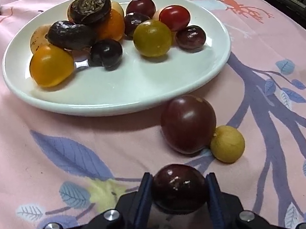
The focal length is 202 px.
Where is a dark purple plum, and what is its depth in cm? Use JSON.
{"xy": [179, 189], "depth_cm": 10.1}
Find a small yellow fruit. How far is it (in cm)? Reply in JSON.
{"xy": [227, 144], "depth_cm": 13.4}
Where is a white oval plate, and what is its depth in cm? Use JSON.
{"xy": [113, 89], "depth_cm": 16.7}
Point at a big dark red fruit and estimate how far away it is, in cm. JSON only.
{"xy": [187, 123], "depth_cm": 12.6}
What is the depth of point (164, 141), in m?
0.149
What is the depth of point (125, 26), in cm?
20.3
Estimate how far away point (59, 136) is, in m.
0.137
